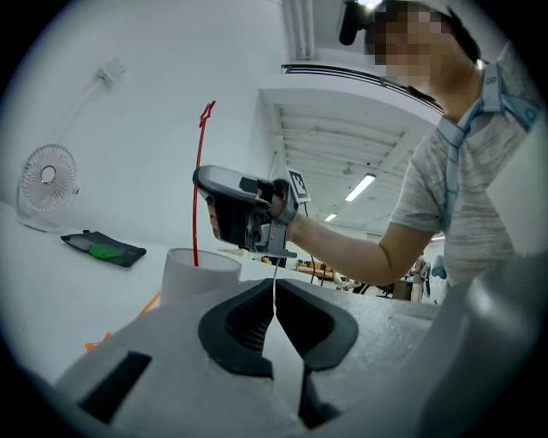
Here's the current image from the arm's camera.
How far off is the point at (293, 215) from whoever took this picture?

It's about 189 mm away.

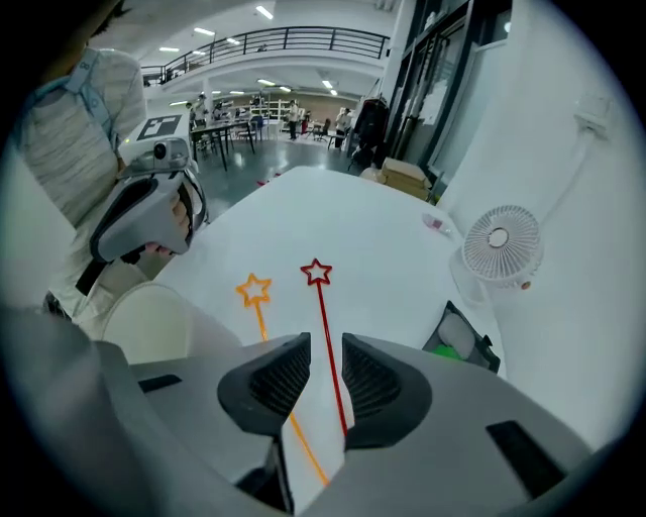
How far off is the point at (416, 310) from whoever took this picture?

It's about 195 mm away.

